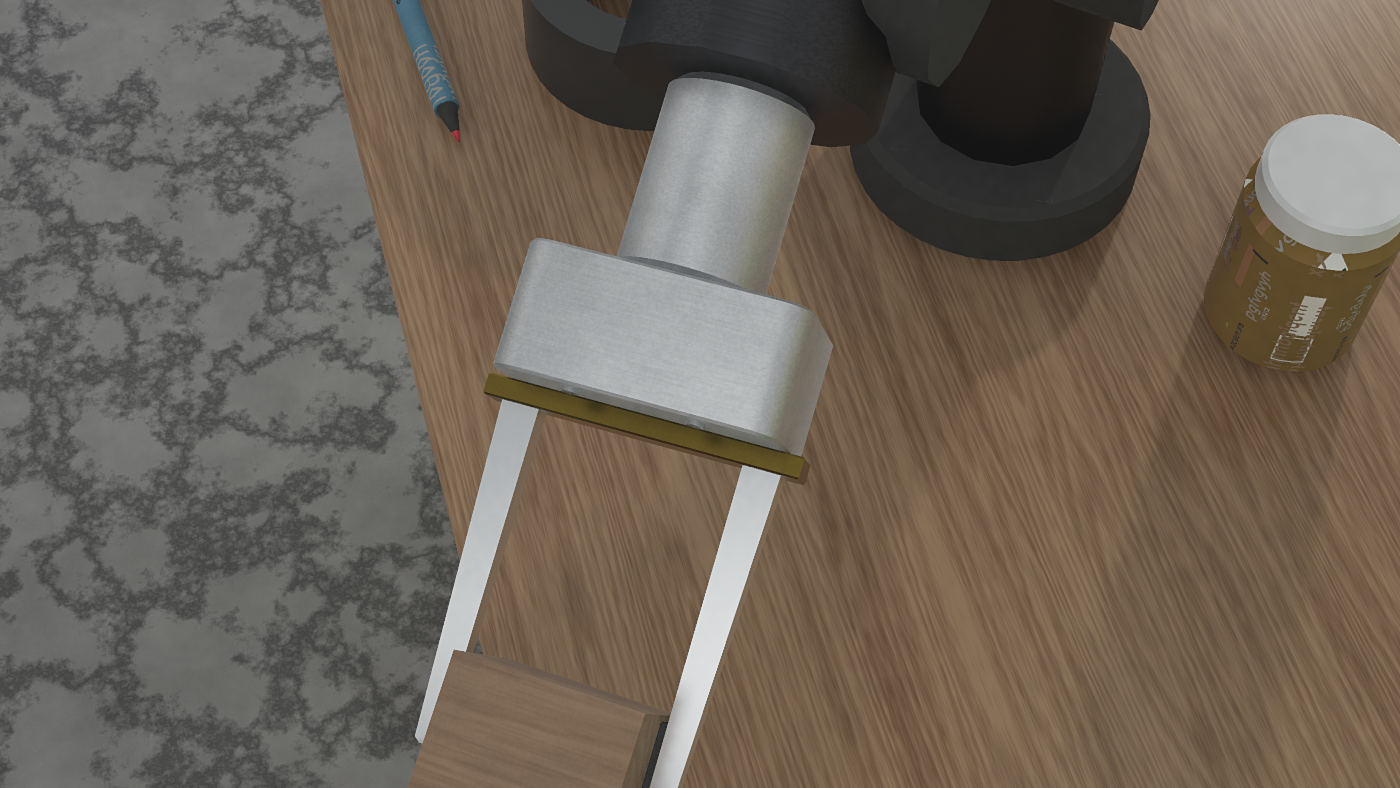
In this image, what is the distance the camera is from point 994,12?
0.78 metres

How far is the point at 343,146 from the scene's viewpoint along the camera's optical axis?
1728 millimetres

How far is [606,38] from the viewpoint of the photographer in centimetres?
86.6

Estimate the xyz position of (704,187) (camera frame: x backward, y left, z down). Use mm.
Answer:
(-525, -1, -53)

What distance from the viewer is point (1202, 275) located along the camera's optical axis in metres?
0.86

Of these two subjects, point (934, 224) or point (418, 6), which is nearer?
point (934, 224)

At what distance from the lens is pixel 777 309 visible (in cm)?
50.8

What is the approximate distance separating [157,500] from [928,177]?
0.88m

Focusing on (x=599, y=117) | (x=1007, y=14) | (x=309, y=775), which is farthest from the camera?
(x=309, y=775)

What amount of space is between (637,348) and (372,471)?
1.07 meters

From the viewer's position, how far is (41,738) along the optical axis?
1435mm

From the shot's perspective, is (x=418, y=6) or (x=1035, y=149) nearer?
(x=1035, y=149)

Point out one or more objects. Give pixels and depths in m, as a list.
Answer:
- jar (1307,243): 0.767 m

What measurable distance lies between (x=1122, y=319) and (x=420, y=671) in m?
0.76

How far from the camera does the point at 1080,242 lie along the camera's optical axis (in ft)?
2.83

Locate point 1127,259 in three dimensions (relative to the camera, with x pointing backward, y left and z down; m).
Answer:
(-0.866, -0.181, -0.057)

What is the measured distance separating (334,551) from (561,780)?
3.432 feet

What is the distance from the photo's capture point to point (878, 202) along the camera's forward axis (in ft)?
2.86
